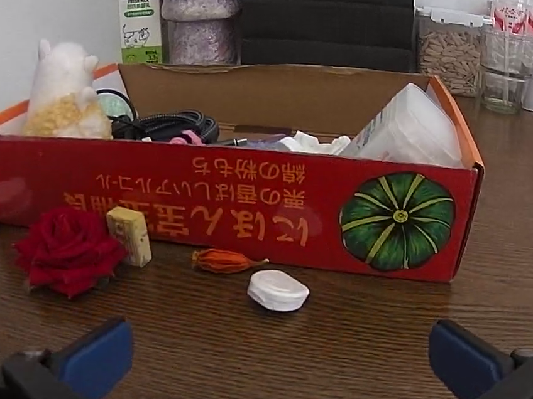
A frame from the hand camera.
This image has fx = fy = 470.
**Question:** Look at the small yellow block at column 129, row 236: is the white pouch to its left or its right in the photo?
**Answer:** Right

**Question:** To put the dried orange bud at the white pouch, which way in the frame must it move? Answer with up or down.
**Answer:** Up

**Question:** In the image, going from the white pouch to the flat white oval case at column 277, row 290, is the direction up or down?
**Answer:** Down

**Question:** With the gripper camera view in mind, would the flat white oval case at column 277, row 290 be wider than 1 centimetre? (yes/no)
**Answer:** Yes

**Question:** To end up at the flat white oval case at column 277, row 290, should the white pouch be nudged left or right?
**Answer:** Left

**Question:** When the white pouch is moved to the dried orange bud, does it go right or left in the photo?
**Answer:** Left

